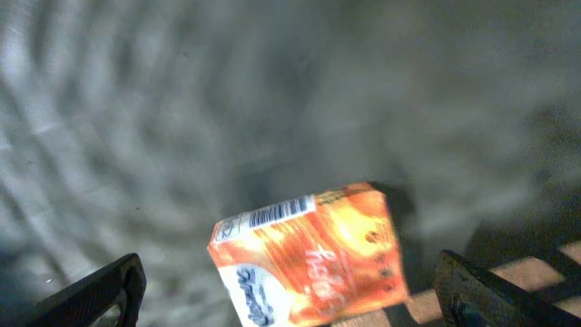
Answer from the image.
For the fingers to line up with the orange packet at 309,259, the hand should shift 0.8 centimetres right.
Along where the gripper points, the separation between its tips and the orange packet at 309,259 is 1.3 centimetres.
